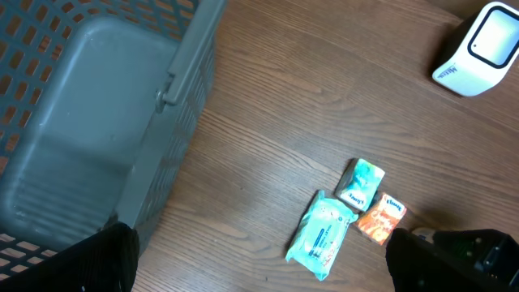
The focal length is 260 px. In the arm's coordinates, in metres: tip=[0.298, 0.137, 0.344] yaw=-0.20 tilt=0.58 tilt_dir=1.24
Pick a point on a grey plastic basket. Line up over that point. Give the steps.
Grey plastic basket: pixel (107, 60)
Going straight down, the gripper lands at: (241, 191)
Offset right in the image ≈ -0.222 m
Offset up in the image ≈ 0.208 m
Image right, in the arm's axes = (cos(yaw), sin(yaw)) = (cos(-0.20), sin(-0.20)) = (0.980, -0.199)
Image up, in the arm's axes = (-sin(yaw), cos(yaw)) = (0.199, 0.980)
Move = offset right · image right + offset up · image up = -0.222 · (0.980, -0.199) + 0.208 · (0.199, 0.980) = (-0.176, 0.248) m
Goal = tip + move = (0.298, 0.137) + (-0.176, 0.248) = (0.122, 0.385) m
Length of the move = √((-0.176)² + 0.248²) = 0.304 m
Already lined up (within 0.02 m)? 0.304 ≥ 0.02, so no
